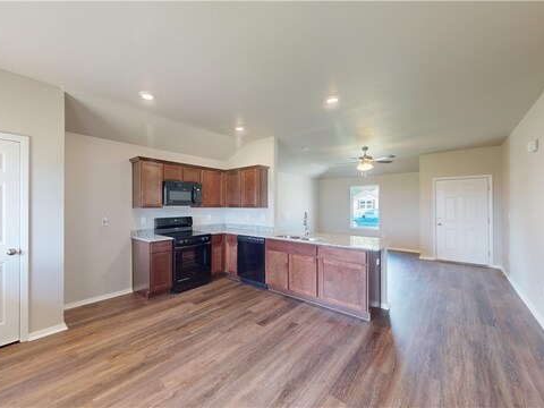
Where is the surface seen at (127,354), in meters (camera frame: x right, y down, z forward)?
(-1.40, 1.44, 2.22)

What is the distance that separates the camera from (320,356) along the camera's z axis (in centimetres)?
246

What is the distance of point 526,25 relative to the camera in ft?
6.63

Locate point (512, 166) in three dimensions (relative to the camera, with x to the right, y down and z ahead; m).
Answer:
(3.92, -0.63, 4.79)

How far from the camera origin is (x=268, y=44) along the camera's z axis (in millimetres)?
1991

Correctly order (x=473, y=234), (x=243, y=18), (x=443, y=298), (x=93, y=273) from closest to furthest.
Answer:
(x=243, y=18) < (x=93, y=273) < (x=443, y=298) < (x=473, y=234)

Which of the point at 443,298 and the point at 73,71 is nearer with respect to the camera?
the point at 73,71

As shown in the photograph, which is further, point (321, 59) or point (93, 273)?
point (93, 273)

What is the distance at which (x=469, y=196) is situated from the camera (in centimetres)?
624

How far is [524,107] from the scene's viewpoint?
3.68 m

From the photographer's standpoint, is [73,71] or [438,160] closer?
[73,71]

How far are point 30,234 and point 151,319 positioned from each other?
5.40ft

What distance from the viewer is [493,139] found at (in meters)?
5.42

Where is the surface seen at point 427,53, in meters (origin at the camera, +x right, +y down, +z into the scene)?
(1.25, -1.24, 2.27)

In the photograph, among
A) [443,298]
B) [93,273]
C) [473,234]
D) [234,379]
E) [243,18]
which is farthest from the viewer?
[473,234]

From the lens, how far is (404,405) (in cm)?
192

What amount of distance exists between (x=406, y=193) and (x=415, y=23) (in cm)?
688

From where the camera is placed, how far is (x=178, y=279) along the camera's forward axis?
380cm

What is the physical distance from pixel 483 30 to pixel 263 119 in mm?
2343

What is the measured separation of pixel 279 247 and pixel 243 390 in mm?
2277

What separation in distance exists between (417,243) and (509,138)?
3.54m

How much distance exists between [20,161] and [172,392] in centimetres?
262

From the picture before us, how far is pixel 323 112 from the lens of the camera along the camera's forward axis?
138 inches
